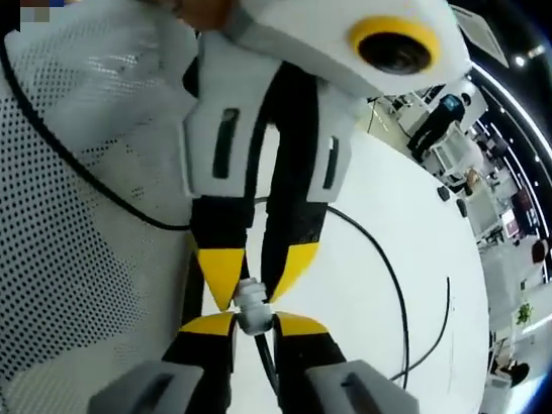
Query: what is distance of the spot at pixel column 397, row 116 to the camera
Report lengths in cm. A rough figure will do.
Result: 392cm
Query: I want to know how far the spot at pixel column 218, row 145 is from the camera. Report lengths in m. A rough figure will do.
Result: 0.07m
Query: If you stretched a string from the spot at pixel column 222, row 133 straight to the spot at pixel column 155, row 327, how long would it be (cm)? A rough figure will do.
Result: 19cm
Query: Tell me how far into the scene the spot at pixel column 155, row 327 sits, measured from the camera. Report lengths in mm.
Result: 158mm
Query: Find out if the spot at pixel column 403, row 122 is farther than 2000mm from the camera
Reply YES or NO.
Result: YES
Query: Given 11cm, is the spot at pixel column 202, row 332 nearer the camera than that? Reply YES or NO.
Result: YES
